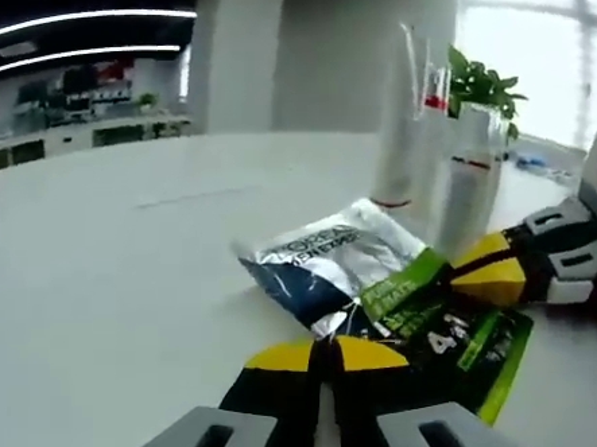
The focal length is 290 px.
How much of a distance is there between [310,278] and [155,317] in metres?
0.09

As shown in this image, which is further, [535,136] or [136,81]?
[136,81]

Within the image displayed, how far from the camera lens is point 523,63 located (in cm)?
141.8

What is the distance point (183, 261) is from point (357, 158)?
1.509 ft

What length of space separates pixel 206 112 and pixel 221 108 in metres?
0.15

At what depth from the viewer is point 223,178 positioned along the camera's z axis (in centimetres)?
38.9

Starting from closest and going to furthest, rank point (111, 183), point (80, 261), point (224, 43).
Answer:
point (80, 261) < point (111, 183) < point (224, 43)

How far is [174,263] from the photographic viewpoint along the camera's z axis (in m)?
0.19

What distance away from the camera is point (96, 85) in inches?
148.71

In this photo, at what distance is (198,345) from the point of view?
124 mm

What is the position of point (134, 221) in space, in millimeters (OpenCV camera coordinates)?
(-160, 0, 244)

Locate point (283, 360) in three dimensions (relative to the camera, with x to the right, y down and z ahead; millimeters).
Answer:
(-6, 47, 90)

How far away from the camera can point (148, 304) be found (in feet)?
0.47

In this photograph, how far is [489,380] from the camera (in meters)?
0.10

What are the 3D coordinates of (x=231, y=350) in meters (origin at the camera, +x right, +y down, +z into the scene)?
(-0.032, 0.060, 0.123)

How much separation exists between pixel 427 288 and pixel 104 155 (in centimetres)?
69.9

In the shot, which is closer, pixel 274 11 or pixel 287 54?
pixel 274 11

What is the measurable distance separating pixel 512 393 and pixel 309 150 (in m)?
0.61

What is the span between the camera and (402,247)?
0.17m

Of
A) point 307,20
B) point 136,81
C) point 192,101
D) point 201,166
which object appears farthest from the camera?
point 136,81

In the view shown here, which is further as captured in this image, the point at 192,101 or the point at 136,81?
the point at 136,81

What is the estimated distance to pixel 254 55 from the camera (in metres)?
2.35

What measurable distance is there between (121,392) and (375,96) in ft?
9.64
